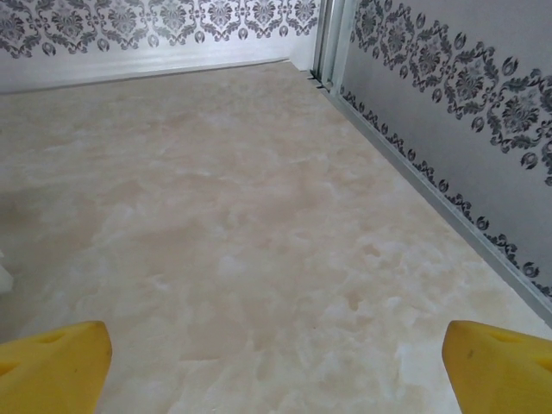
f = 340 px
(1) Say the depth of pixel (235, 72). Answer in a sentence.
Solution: Pixel (235, 72) sits about 47.3 cm away.
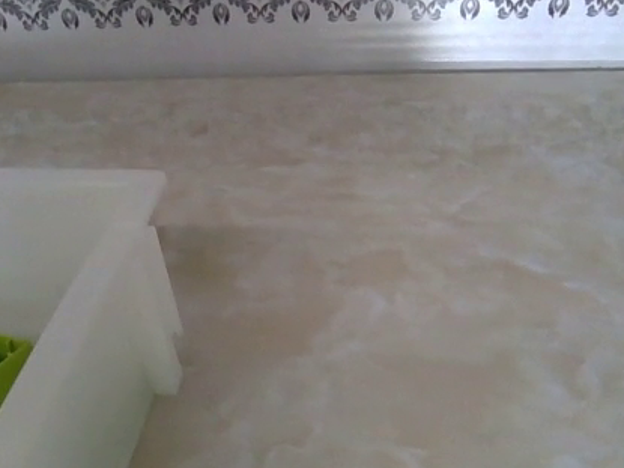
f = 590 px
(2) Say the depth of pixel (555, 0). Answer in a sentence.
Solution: Pixel (555, 0) sits about 42.0 cm away.
